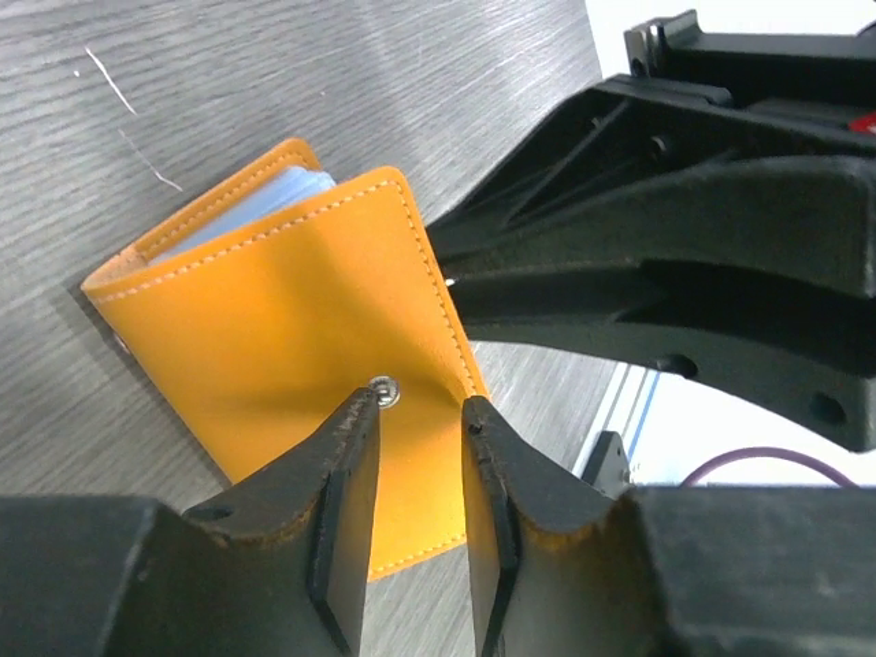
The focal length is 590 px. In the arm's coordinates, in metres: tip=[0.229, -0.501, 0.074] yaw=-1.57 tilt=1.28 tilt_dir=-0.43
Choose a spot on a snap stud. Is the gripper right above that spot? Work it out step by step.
Snap stud: pixel (389, 392)
Spot straight below the gripper: (417, 403)
Error right in the picture ≈ -0.005 m
Error up in the picture ≈ 0.002 m
Picture right, in the arm's axes = (cos(yaw), sin(yaw)) = (cos(-1.57), sin(-1.57)) = (0.001, -1.000)
Picture up, in the arm's axes = (-sin(yaw), cos(yaw)) = (1.000, 0.001)
Move = error right × picture right + error up × picture up = -0.005 × (0.001, -1.000) + 0.002 × (1.000, 0.001) = (0.002, 0.005) m
Goal = tip + move = (0.229, -0.501) + (0.002, 0.005) = (0.231, -0.496) m
Length of the move = √(0.002² + 0.005²) = 0.005 m
Lined up (within 0.02 m)? 0.005 < 0.02, so yes
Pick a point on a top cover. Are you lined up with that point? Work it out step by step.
Top cover: pixel (285, 315)
Spot straight below the gripper: (417, 403)
Error right in the picture ≈ -0.031 m
Error up in the picture ≈ 0.019 m
Picture right, in the arm's axes = (cos(yaw), sin(yaw)) = (cos(-1.57), sin(-1.57)) = (0.001, -1.000)
Picture up, in the arm's axes = (-sin(yaw), cos(yaw)) = (1.000, 0.001)
Move = error right × picture right + error up × picture up = -0.031 × (0.001, -1.000) + 0.019 × (1.000, 0.001) = (0.019, 0.031) m
Goal = tip + move = (0.229, -0.501) + (0.019, 0.031) = (0.248, -0.470) m
Length of the move = √(0.019² + 0.031²) = 0.036 m
Lined up (within 0.02 m)? 0.036 ≥ 0.02, so no
